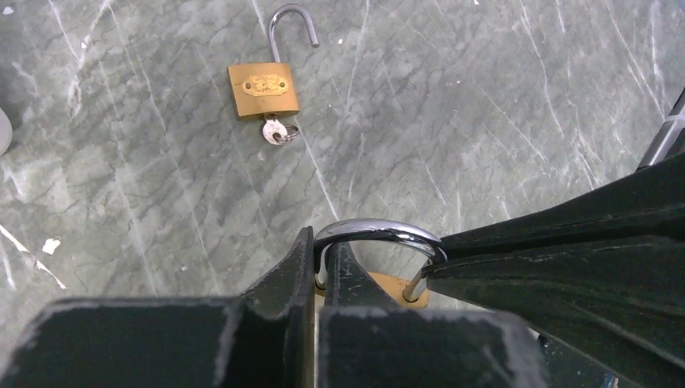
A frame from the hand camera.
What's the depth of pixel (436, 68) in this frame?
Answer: 261 mm from the camera.
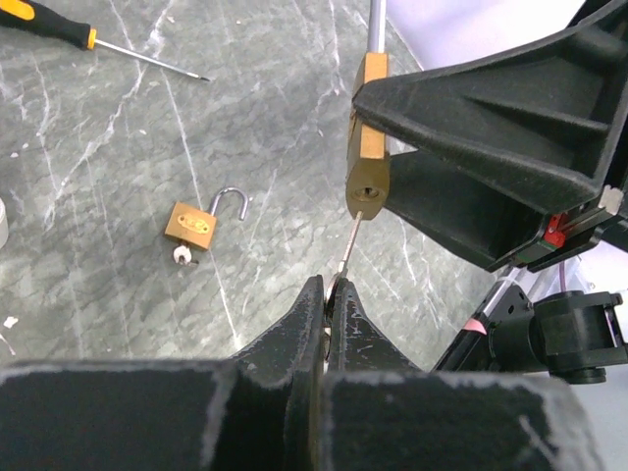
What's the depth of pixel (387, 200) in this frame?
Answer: 199 mm from the camera.
